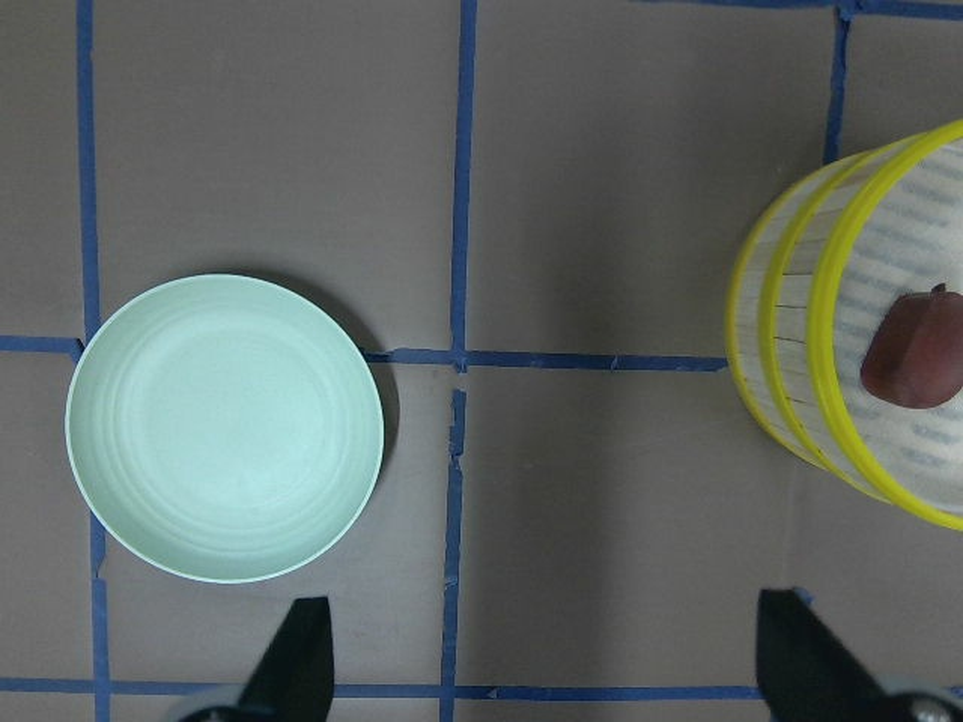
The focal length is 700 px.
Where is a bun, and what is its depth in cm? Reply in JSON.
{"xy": [915, 346], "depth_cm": 36.3}
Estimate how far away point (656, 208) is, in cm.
47.0
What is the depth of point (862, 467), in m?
0.369
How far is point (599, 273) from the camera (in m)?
0.476
